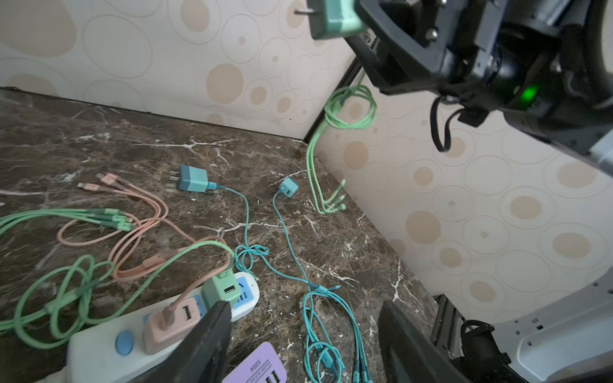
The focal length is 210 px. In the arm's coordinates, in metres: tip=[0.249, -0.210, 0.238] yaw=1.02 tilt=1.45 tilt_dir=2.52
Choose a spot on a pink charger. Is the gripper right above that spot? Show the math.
Pink charger: pixel (170, 326)
Spot straight below the gripper: below the image
Error right in the image ~ -0.044 m
Error up in the image ~ 0.048 m
Image right, in the arm's axes = (cos(yaw), sin(yaw)) = (cos(1.02), sin(1.02)) = (0.523, 0.852)
Image up, in the arm's axes = (-sin(yaw), cos(yaw)) = (-0.852, 0.523)
Move = error right * image right + error up * image up = -0.044 * (0.523, 0.852) + 0.048 * (-0.852, 0.523) = (-0.064, -0.012) m
Goal = tip + move = (0.249, -0.210) + (-0.064, -0.012) = (0.185, -0.222) m
Length of the move = sqrt((-0.064)**2 + (-0.012)**2) = 0.065 m
Lined up (within 0.02 m)? 0.065 >= 0.02, so no
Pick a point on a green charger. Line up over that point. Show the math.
Green charger: pixel (221, 291)
Spot straight below the gripper: below the image
Error right in the image ~ -0.009 m
Error up in the image ~ 0.089 m
Image right, in the arm's axes = (cos(yaw), sin(yaw)) = (cos(1.02), sin(1.02)) = (0.523, 0.852)
Image up, in the arm's axes = (-sin(yaw), cos(yaw)) = (-0.852, 0.523)
Move = error right * image right + error up * image up = -0.009 * (0.523, 0.852) + 0.089 * (-0.852, 0.523) = (-0.081, 0.039) m
Goal = tip + move = (0.249, -0.210) + (-0.081, 0.039) = (0.168, -0.171) m
Length of the move = sqrt((-0.081)**2 + 0.039**2) = 0.090 m
Lined up to begin with (within 0.02 m)? 0.090 >= 0.02, so no
